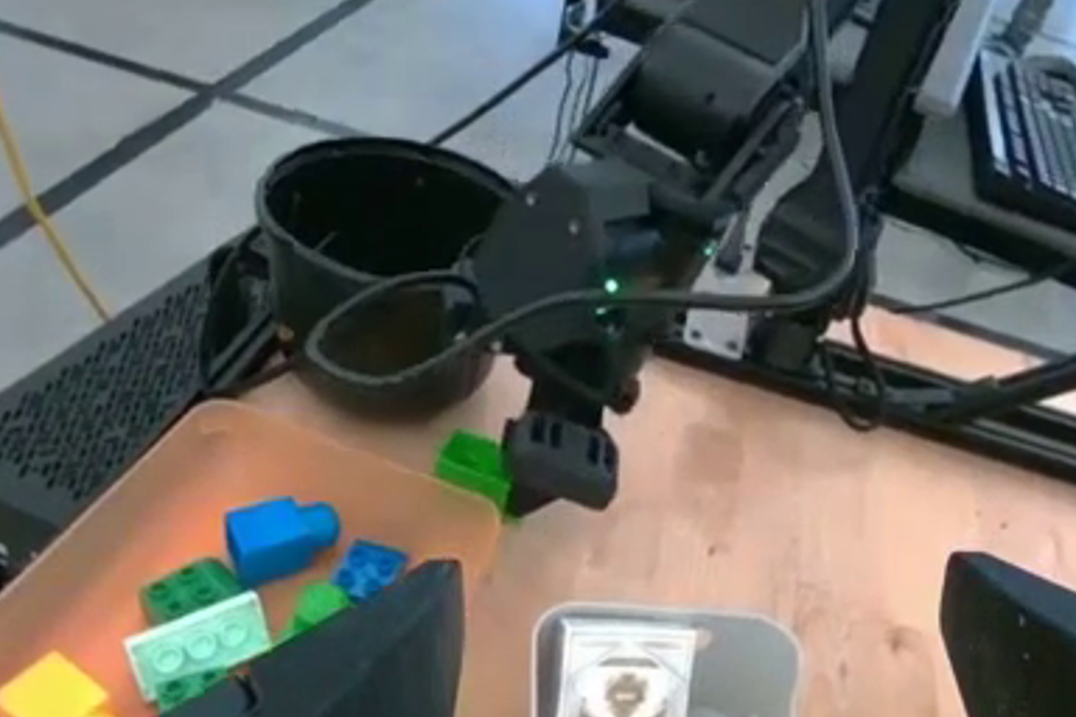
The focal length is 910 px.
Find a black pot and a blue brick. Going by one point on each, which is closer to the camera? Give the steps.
Black pot: pixel (374, 197), depth ~ 64.3 cm
Blue brick: pixel (281, 530), depth ~ 49.6 cm
Comparison: 49.6 < 64.3
Closer: blue brick
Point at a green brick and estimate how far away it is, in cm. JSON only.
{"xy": [200, 583], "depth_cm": 47.4}
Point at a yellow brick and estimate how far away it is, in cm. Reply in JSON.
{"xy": [51, 698], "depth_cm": 40.3}
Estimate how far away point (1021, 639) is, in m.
0.088
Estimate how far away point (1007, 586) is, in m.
0.092
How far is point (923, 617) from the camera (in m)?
0.601
